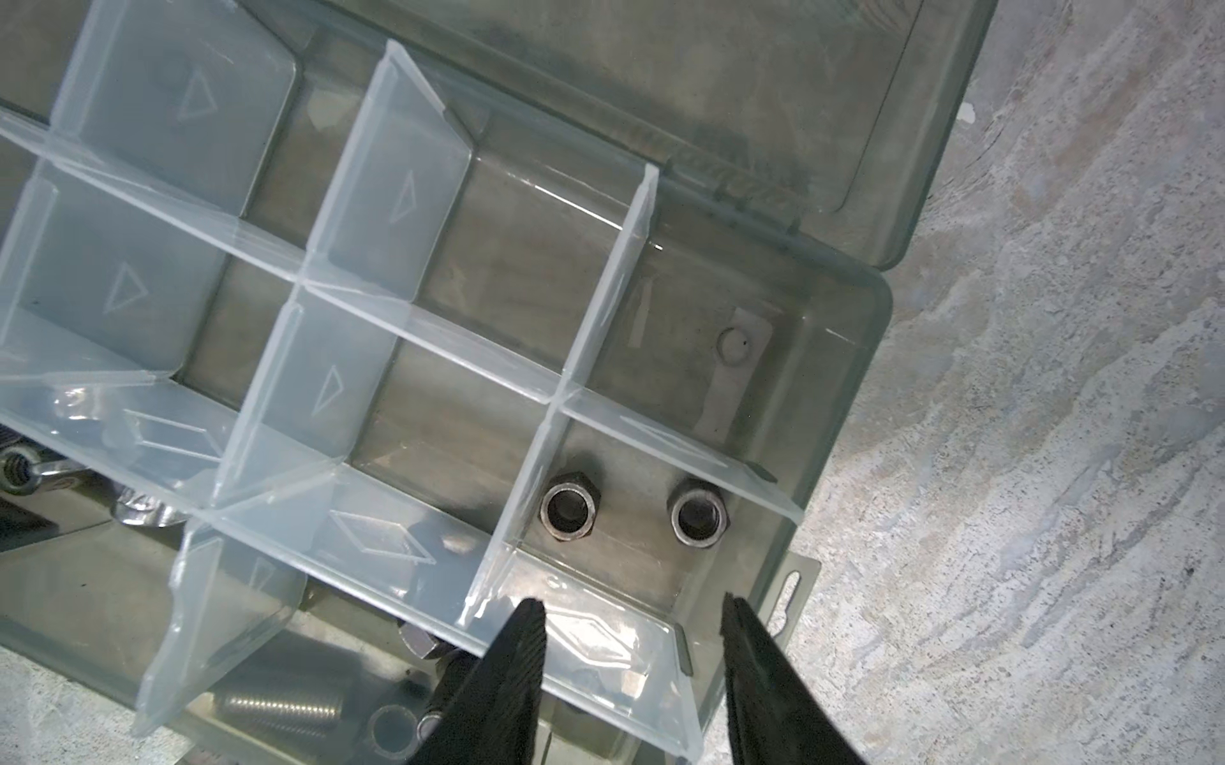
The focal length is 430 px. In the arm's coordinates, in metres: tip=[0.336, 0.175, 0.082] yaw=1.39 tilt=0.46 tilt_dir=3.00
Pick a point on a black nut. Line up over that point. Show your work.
Black nut: pixel (571, 495)
Going straight down, the gripper lands at: (625, 514)
Offset right in the picture ≈ -0.020 m
Offset up in the picture ≈ 0.008 m
Picture right, in the arm's axes = (cos(yaw), sin(yaw)) = (cos(1.39), sin(1.39)) = (0.180, 0.984)
Picture up, in the arm's axes = (-sin(yaw), cos(yaw)) = (-0.984, 0.180)
Move = offset right × picture right + offset up × picture up = -0.020 × (0.180, 0.984) + 0.008 × (-0.984, 0.180) = (-0.011, -0.018) m
Goal = tip + move = (0.336, 0.175) + (-0.011, -0.018) = (0.325, 0.157) m
Length of the move = √((-0.011)² + (-0.018)²) = 0.021 m
Lined up already (within 0.02 m)? 0.021 ≥ 0.02, so no
